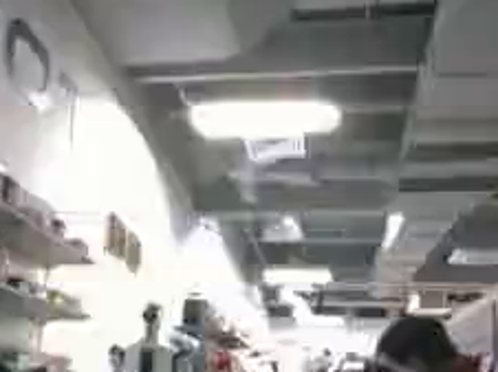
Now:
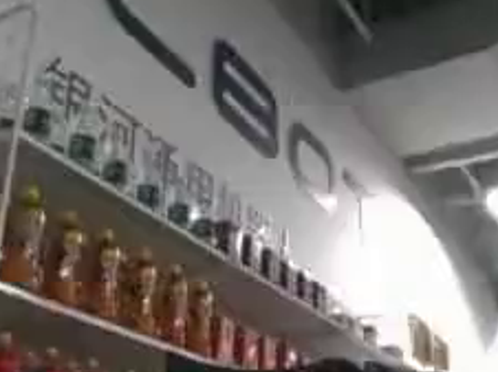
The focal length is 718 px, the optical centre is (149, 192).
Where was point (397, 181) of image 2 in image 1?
[115, 89]
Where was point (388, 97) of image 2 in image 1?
[113, 13]
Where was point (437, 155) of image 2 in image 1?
[154, 69]
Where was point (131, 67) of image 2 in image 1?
out of view
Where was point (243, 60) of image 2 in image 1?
out of view
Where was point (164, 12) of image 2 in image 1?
out of view
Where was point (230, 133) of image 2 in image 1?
out of view
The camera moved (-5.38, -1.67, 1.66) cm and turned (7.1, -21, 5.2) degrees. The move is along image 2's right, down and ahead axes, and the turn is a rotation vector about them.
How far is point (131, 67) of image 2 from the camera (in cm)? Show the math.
Match in image 1: out of view, so can't triangulate
Depth ≈ 113.2 cm
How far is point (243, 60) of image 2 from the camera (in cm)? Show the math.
Match in image 1: out of view, so can't triangulate
Depth ≈ 147.8 cm
